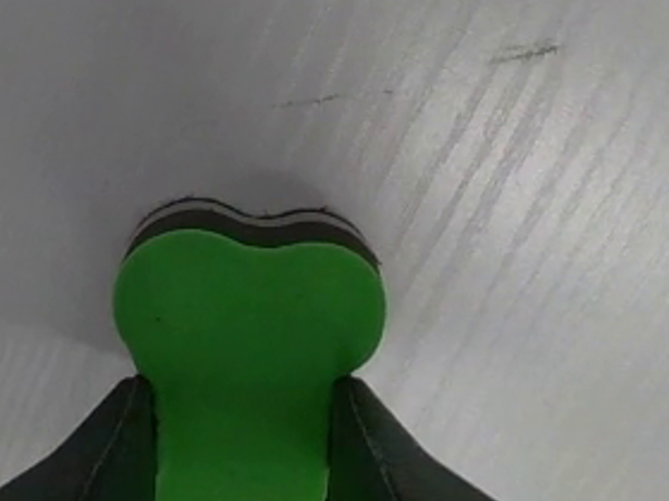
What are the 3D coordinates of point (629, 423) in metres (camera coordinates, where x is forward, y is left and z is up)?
(0.169, -0.052, -0.031)

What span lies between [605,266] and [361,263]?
1.86 inches

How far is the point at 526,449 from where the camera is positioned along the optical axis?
17.0 cm

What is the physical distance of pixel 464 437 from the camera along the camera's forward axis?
168 mm

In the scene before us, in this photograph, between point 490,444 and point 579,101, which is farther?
point 490,444

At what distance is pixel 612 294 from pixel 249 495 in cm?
6.9

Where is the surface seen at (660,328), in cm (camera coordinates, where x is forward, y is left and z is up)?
(16.3, -5.5, -1.3)

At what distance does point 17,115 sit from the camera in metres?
0.142

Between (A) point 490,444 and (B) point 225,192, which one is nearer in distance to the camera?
(B) point 225,192

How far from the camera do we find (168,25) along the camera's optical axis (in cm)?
13.9

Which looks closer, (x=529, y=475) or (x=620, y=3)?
(x=620, y=3)

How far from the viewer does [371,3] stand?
0.140m

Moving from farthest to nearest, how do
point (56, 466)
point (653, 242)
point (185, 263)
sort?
point (653, 242), point (185, 263), point (56, 466)

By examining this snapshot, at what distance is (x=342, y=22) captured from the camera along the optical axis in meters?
0.141

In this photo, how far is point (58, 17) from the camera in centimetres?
13.8

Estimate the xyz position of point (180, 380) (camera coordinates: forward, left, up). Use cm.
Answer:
(13.7, 2.3, -1.9)

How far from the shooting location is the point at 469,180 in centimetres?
15.1

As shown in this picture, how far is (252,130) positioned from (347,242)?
2.4 cm

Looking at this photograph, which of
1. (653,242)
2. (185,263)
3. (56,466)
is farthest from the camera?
(653,242)

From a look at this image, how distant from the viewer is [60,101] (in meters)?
0.142

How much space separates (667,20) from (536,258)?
4.1 centimetres

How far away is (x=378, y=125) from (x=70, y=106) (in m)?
0.047
